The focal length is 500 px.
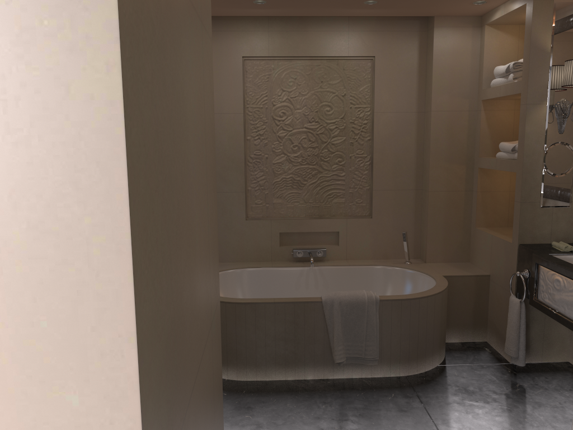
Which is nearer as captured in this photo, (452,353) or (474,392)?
(474,392)

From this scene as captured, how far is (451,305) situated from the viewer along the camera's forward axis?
12.4 feet

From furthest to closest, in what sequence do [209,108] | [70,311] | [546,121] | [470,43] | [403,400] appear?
1. [470,43]
2. [546,121]
3. [403,400]
4. [209,108]
5. [70,311]

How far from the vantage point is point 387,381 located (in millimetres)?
3236

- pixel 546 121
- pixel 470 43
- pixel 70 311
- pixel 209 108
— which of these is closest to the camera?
pixel 70 311

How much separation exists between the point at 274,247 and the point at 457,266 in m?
1.50

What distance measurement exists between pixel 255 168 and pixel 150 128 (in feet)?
11.8

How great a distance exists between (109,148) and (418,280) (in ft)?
12.1

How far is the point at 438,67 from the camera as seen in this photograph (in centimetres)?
389

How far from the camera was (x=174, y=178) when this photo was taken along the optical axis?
667mm

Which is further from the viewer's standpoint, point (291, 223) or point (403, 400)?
point (291, 223)

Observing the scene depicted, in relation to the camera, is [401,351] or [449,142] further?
[449,142]

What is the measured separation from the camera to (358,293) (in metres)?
3.22

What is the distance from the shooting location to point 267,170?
4.13 metres

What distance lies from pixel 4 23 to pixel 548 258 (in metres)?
3.12

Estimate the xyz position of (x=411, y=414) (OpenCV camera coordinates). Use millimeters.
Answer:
(716, 1142, 2841)

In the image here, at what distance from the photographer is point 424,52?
4.02 m

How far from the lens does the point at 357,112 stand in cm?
410

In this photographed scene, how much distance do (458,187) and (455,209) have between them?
0.61 feet

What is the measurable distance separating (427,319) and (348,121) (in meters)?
1.72

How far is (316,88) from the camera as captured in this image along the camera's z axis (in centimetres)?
405

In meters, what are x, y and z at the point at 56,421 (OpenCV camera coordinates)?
(-0.22, 0.20, 0.47)

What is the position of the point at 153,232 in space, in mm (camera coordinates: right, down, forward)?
(-145, 18, 538)
